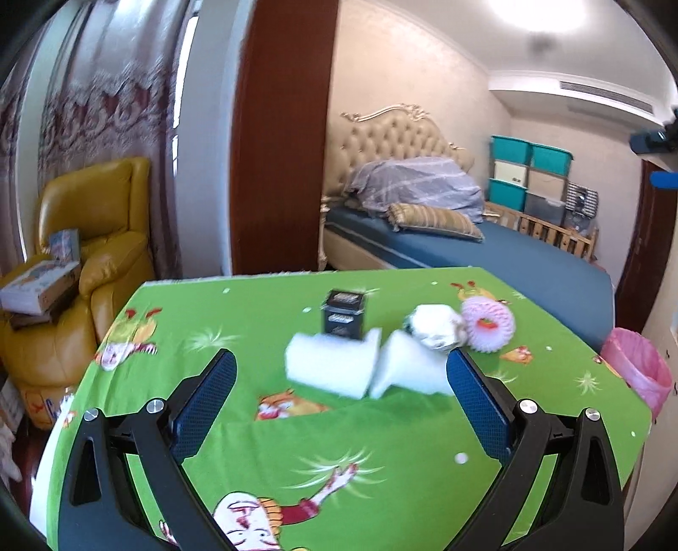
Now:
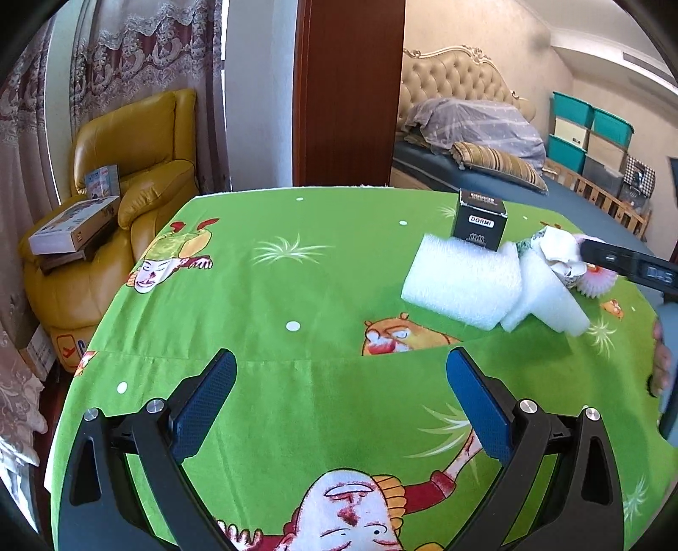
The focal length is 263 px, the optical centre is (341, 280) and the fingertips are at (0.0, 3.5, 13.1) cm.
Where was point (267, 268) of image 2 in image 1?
[195, 355]
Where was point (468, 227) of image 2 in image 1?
[330, 324]
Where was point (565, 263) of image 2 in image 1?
[433, 337]
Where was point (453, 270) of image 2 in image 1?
[319, 359]
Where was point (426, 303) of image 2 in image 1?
[305, 382]
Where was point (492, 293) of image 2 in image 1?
[350, 373]
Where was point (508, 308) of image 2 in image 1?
[366, 384]
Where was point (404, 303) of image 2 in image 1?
[290, 381]
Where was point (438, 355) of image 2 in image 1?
[310, 420]
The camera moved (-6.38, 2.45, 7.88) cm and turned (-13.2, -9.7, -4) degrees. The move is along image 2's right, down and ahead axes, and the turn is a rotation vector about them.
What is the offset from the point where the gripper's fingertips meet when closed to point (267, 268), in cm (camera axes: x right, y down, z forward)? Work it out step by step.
In image 1: (195, 355)
Lens distortion: too large to triangulate
Estimated depth: about 24.2 cm
Right of the camera: about -7.0 cm
Down from the camera: about -1.2 cm
From the fingertips = (right, down, depth) - fingertips = (-7.0, -1.2, 24.2) - (0.0, 3.5, 13.1) = (-7.0, -4.7, 11.1) cm
Is that point where the fingertips would close? no
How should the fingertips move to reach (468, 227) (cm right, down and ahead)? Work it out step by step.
In image 1: (330, 324)
Lens distortion: too large to triangulate
Estimated depth: about 18.1 cm
Right of the camera: about 9.7 cm
Down from the camera: about -4.0 cm
From the fingertips = (right, down, depth) - fingertips = (9.7, -4.0, 18.1) - (0.0, 3.5, 13.1) = (9.7, -7.5, 5.0) cm
Is that point where the fingertips would close? no
